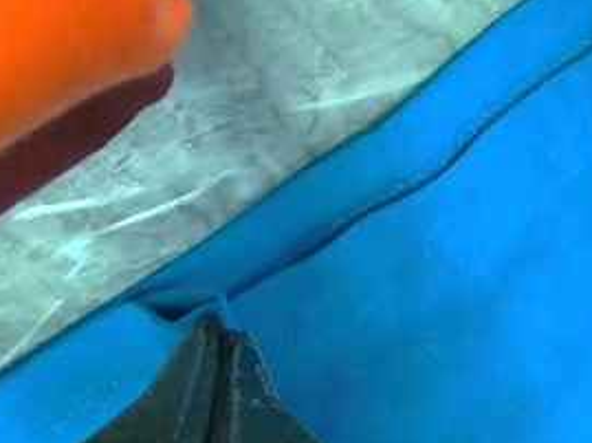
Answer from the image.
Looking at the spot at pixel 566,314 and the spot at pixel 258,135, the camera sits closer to the spot at pixel 258,135.
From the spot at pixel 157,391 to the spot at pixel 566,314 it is 11 cm.
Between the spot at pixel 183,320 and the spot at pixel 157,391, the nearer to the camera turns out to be the spot at pixel 157,391.
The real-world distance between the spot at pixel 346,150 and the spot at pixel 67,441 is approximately 9 cm.
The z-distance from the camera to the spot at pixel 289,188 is 17 cm.
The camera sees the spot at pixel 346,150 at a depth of 16 cm.
